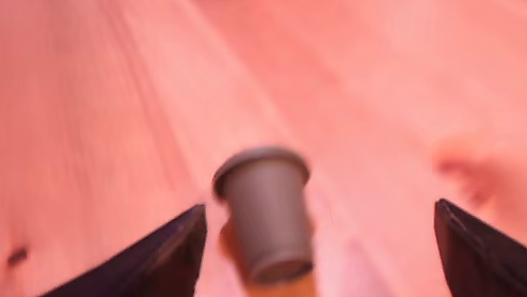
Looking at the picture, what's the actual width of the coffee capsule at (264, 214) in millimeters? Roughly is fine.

27 mm

